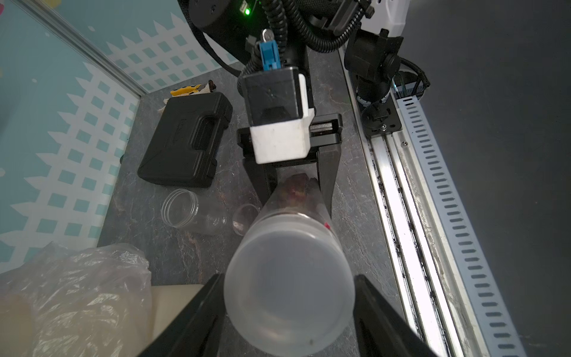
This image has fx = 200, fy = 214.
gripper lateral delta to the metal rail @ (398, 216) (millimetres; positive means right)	+194
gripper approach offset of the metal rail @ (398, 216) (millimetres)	220
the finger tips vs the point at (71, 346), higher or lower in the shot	higher
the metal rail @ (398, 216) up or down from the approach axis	down
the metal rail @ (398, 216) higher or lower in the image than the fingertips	higher
